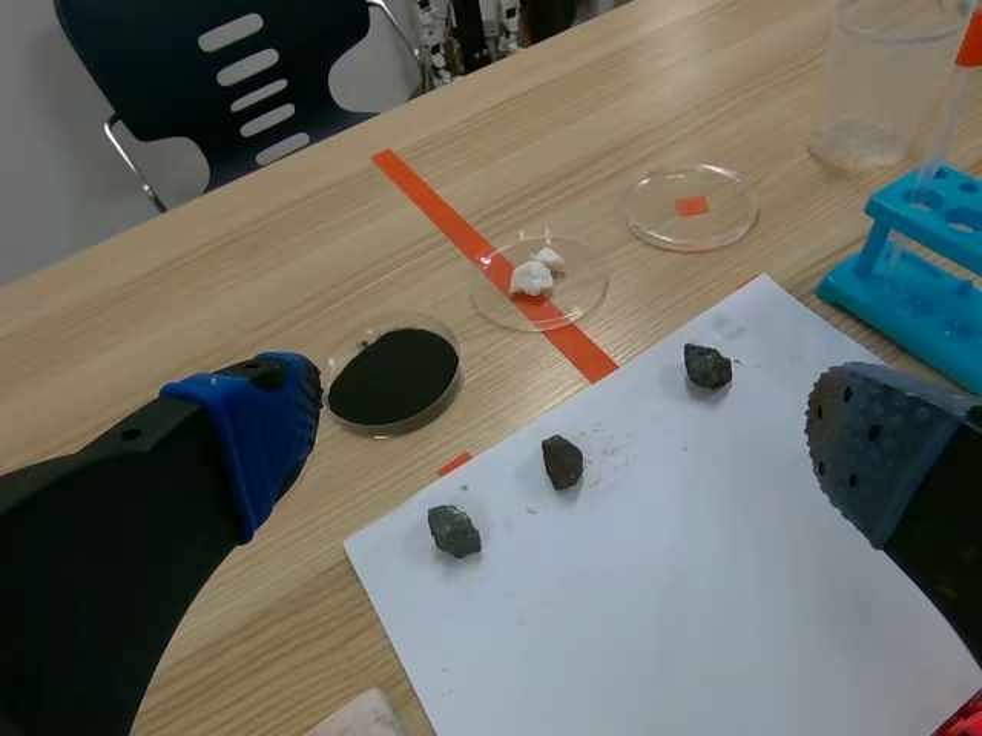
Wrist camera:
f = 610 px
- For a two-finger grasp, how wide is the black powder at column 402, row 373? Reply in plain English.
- A grasp on the black powder at column 402, row 373 requires a jaw opening of about 75 mm.
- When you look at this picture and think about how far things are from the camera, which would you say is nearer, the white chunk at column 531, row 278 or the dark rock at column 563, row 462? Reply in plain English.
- The white chunk at column 531, row 278 and the dark rock at column 563, row 462 differ in depth, and the closer of them is the dark rock.
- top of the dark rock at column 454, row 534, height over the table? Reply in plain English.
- Measured up from the table, the highest point of the dark rock at column 454, row 534 is at 20 mm.
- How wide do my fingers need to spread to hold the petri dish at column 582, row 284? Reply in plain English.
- The real width of the petri dish at column 582, row 284 is roughly 90 mm.
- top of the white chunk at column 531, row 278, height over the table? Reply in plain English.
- The top of the white chunk at column 531, row 278 is 15 mm above the table.
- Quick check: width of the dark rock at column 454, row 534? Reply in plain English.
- The span of the dark rock at column 454, row 534 from edge to edge is 19 mm.
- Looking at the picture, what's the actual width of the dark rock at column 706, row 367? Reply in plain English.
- In reality, the dark rock at column 706, row 367 is 24 mm wide.
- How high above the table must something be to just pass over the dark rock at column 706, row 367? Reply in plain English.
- The top of the dark rock at column 706, row 367 is 19 mm above the table.
